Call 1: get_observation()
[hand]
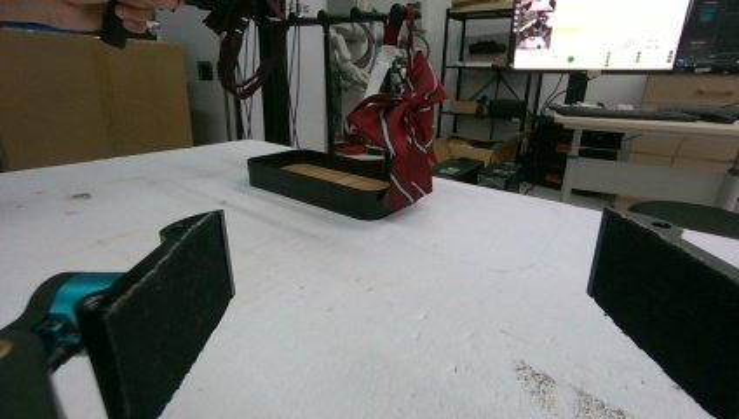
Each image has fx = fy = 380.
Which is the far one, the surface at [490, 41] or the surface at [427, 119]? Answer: The surface at [490, 41] sits farther back.
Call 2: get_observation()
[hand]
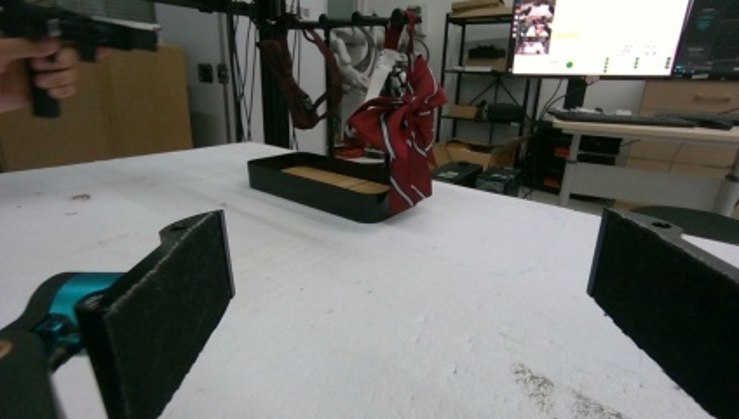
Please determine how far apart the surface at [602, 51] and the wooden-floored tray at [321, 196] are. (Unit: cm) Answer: 157.6 centimetres or so.
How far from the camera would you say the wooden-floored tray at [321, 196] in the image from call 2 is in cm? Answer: I'd estimate 38.4 centimetres.
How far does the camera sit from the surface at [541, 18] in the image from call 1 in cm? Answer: That's 151.6 centimetres.
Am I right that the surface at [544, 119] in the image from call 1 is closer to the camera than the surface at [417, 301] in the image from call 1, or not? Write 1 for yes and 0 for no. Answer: 0
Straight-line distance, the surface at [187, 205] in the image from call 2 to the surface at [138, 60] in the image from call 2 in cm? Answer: It comes to 172.3 centimetres.
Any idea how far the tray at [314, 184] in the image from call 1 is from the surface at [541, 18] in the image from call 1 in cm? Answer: Approximately 154.5 centimetres.
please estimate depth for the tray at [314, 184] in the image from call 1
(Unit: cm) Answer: Estimated at 38.7 centimetres.
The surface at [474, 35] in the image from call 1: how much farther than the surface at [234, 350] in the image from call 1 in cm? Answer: Something like 291.4 centimetres.
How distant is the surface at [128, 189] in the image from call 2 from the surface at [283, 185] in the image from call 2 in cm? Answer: Roughly 18.6 centimetres.
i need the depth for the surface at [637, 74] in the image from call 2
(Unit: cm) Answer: About 146.0 centimetres from the camera.
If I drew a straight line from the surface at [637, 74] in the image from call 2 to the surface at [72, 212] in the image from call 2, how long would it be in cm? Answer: That's roughly 180.0 centimetres.
